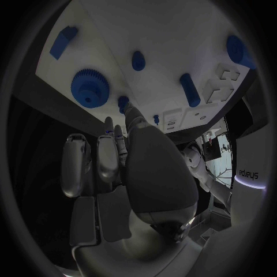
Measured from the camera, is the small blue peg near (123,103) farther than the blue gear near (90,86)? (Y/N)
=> Y
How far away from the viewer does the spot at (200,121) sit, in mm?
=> About 232 millimetres.
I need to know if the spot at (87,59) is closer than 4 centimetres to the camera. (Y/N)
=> N
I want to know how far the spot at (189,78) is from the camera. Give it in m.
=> Depth: 0.081 metres.
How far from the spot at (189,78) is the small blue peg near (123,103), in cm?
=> About 11.0 centimetres apart.
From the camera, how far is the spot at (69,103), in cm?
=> About 12.0 centimetres from the camera.
